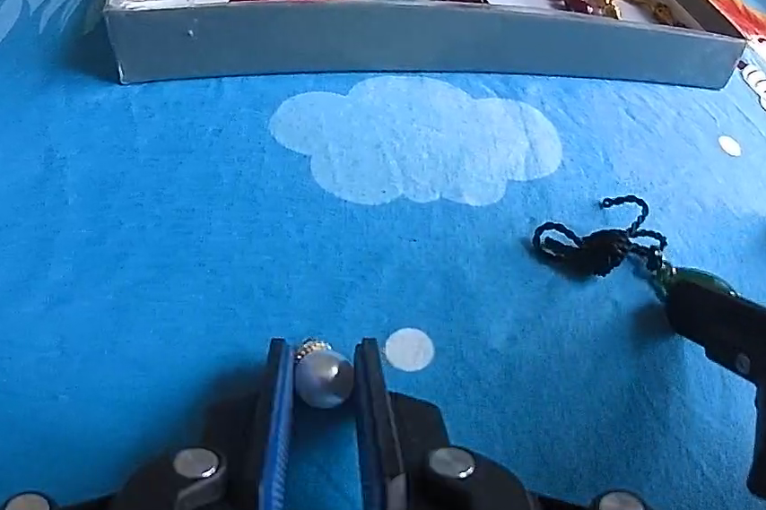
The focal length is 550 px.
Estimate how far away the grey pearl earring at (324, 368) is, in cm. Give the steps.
Physical size ≈ 1.5 cm
Edge pixels: (321, 410), (326, 344)
Size in the image = sqrt((326 - 321)^2 + (410 - 344)^2) = 66 px
Depth = focal length * physical size / size in the image = 550 * 1.5 / 66 = 12.5 cm
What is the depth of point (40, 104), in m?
0.191
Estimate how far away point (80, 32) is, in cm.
22.3
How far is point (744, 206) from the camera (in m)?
0.176
